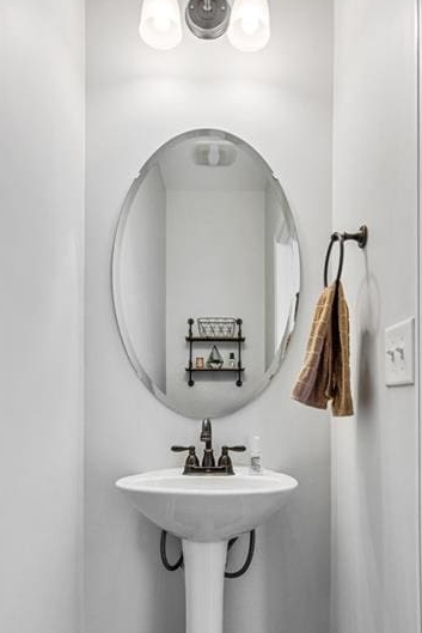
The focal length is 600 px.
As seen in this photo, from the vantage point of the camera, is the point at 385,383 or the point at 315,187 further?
the point at 315,187

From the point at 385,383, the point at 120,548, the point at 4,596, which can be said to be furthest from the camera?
the point at 120,548

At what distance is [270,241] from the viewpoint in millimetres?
1916

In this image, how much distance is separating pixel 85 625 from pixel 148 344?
0.89 metres

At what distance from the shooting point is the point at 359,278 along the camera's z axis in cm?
158

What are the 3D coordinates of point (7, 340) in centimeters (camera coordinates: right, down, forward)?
(-40, 5, 117)

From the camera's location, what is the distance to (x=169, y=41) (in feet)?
6.07

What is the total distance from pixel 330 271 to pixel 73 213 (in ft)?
2.59

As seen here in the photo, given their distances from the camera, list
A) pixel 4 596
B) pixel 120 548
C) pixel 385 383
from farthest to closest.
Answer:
pixel 120 548 → pixel 385 383 → pixel 4 596

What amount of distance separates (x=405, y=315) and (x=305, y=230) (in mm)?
805

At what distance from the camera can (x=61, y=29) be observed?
5.52 ft

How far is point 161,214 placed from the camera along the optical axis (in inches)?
76.1

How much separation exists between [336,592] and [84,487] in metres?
0.82

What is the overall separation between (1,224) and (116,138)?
0.88 m

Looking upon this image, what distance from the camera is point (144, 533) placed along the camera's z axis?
1802 mm

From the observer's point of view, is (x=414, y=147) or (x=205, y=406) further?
(x=205, y=406)

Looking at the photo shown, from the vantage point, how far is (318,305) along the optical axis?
1.57 m

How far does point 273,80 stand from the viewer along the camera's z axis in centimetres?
197

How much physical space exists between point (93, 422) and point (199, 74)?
44.9 inches

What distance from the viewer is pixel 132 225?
193 cm

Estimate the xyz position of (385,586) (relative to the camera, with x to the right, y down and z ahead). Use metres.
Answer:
(0.38, 0.58, 1.25)

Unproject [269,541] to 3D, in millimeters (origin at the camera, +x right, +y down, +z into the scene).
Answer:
(182, 696, 1807)

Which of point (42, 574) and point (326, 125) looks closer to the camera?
point (42, 574)
